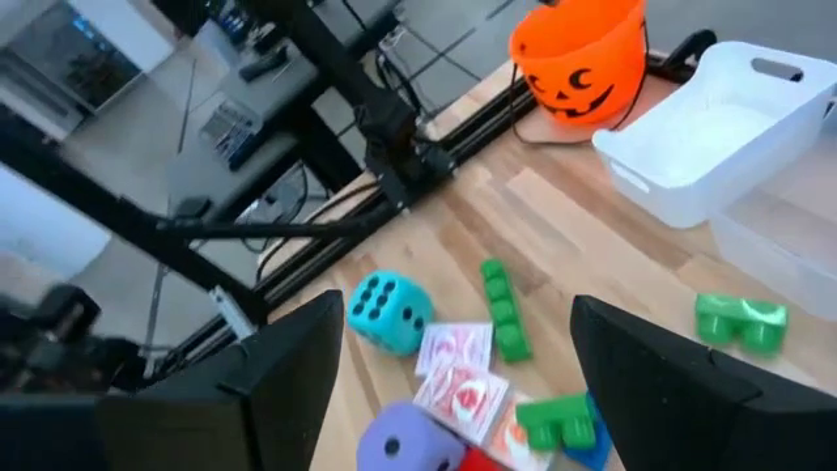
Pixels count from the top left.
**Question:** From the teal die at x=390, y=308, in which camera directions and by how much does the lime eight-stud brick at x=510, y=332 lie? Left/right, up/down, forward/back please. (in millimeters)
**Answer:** 132 millimeters to the right, 19 millimeters down, 45 millimeters back.

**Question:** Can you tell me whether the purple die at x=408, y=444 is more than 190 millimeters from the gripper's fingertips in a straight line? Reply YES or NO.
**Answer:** YES.

